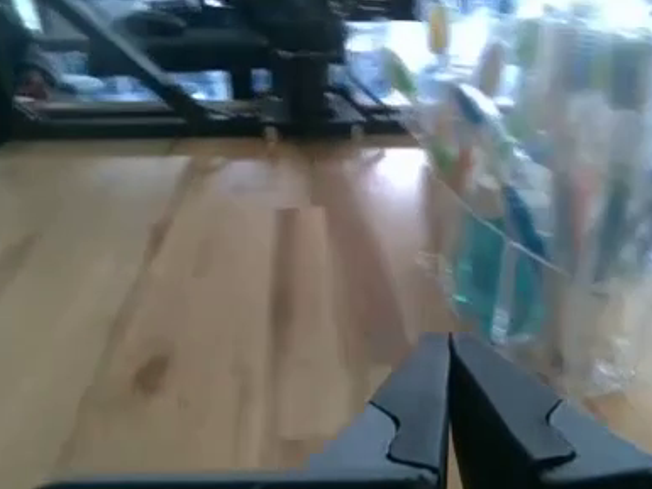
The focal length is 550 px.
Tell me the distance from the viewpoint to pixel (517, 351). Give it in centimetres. 31.7 cm.
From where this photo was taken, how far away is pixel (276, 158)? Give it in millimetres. 608 mm.
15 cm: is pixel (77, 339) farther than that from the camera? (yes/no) Yes.
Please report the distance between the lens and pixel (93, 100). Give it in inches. 27.9 in.
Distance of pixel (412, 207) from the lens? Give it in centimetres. 49.9 cm.
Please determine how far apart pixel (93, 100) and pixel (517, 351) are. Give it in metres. 0.601 m.
